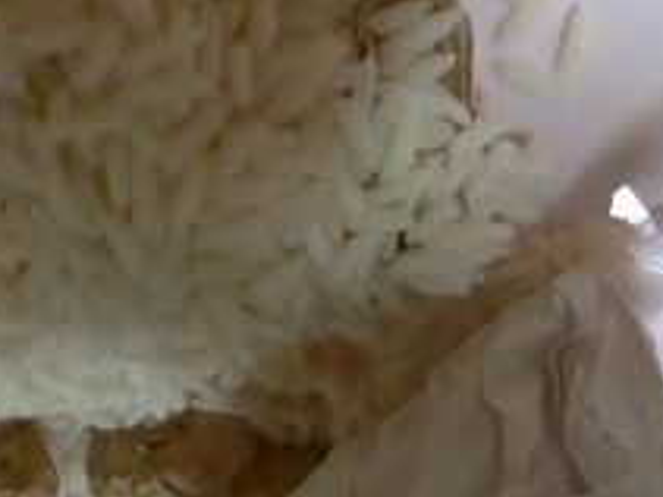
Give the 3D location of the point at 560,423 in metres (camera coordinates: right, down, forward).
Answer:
(0.021, 0.016, 0.090)

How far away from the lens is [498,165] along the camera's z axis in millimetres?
88

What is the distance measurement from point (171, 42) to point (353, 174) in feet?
0.061

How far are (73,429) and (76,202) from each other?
0.030 meters

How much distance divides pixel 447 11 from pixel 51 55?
29mm

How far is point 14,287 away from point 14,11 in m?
0.025

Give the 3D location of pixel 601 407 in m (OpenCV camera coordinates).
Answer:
(0.025, 0.014, 0.090)

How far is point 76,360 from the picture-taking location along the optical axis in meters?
0.096

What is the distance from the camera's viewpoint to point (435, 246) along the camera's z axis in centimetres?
9.2

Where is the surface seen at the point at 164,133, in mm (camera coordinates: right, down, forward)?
(-12, -8, 81)

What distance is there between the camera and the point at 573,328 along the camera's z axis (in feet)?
0.303

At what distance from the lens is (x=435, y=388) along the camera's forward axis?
0.318ft

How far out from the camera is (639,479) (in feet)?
0.274

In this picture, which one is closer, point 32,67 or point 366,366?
point 32,67

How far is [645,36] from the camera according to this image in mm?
80

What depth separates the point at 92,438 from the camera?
10.5 cm

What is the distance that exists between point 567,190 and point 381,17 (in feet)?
0.076

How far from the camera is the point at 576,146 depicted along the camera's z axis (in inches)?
3.43
